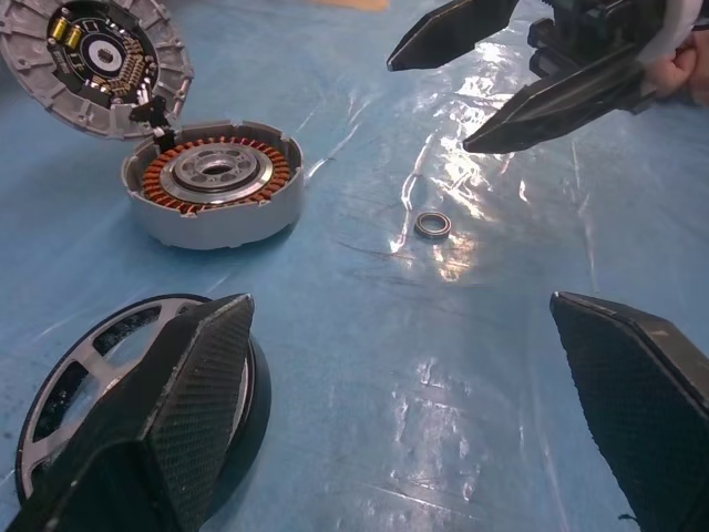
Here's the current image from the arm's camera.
farther item, the surface at (376,314) vs the surface at (335,28) - the surface at (335,28)
depth reading for the surface at (613,244) - 24.4 cm
range to the surface at (450,513) - 14.5 cm
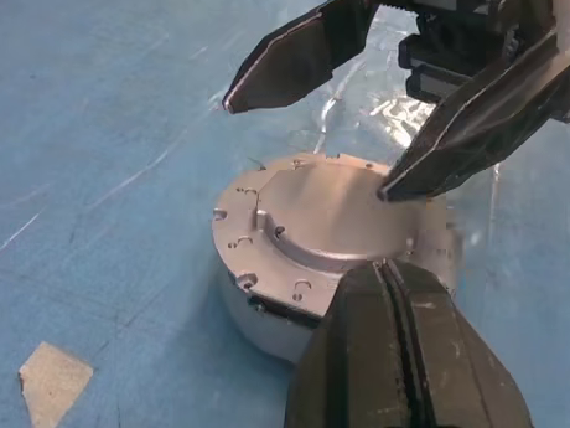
farther item, the surface at (395,189) vs the surface at (175,258) - the surface at (175,258)
depth reading for the surface at (68,262) - 20.7 cm
range to the surface at (127,262) - 20.9 cm
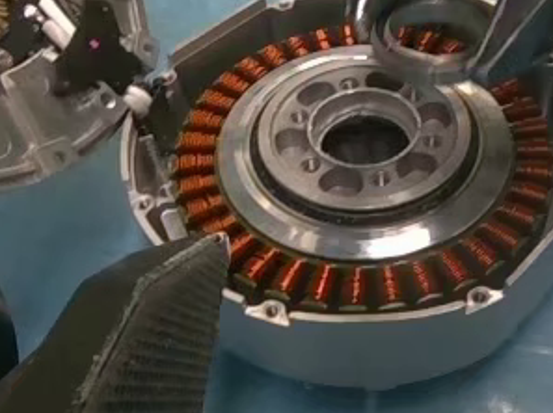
farther item, the surface at (544,374) vs the surface at (526,41) - the surface at (544,374)
depth reading for the surface at (151,216) - 13.4 cm
range to the surface at (386,257) - 12.6 cm
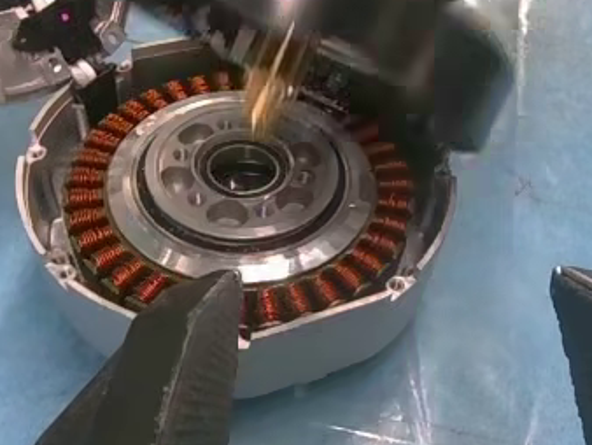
farther item, the surface at (380,179) vs the surface at (570,25) - the surface at (570,25)
depth reading for the surface at (23,30) - 15.3 cm
range to the surface at (156,162) - 15.0 cm
